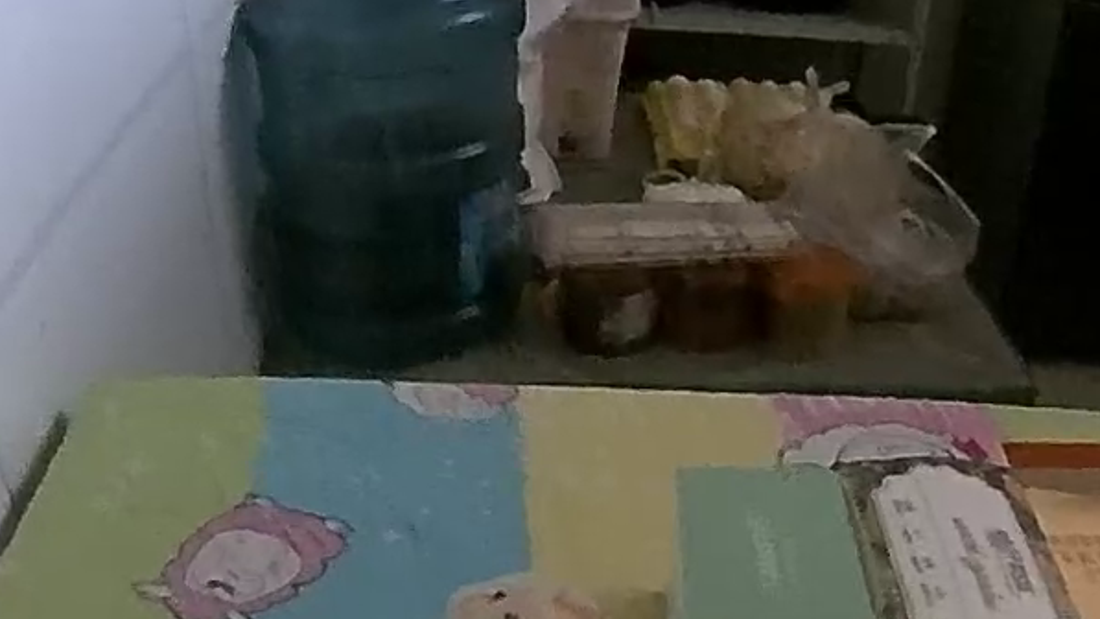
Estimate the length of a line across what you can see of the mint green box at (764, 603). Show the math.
Actual size ~ 6.7 cm
Opposite edges: (671, 605), (870, 601)
Apparent size = sqrt((870 - 671)**2 + (605 - 601)**2) = 199 px
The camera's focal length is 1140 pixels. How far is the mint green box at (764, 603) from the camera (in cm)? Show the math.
Depth = focal length * actual size / apparent size = 1140 * 6.7 / 199 = 38.4 cm
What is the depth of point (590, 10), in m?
1.382
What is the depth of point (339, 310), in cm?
109.2
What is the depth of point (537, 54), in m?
1.338
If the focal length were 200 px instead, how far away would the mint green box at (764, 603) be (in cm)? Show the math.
Depth = focal length * actual size / apparent size = 200 * 6.7 / 199 = 6.7 cm
